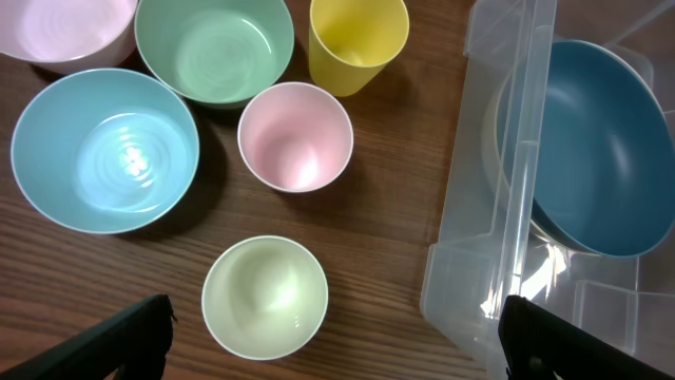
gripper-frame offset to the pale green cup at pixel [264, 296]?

Left by 6.2 centimetres, down by 13.2 centimetres, forward by 14.7 centimetres

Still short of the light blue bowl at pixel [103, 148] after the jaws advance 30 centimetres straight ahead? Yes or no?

No

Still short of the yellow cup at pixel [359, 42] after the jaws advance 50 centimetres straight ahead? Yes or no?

No

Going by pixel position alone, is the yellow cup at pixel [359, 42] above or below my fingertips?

Above

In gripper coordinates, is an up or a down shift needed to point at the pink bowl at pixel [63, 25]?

Up

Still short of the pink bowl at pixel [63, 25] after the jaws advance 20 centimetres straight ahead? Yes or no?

Yes

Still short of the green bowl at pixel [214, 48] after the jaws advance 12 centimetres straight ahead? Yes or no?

Yes

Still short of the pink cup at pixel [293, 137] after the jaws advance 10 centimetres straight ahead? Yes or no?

Yes

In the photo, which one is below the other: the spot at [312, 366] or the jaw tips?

The spot at [312, 366]

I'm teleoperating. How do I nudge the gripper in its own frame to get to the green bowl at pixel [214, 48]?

Left by 11.2 centimetres, up by 5.3 centimetres, forward by 26.3 centimetres

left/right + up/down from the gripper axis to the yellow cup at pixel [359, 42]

Right by 1.9 centimetres, up by 5.6 centimetres

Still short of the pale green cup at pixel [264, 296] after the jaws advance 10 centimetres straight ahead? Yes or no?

Yes

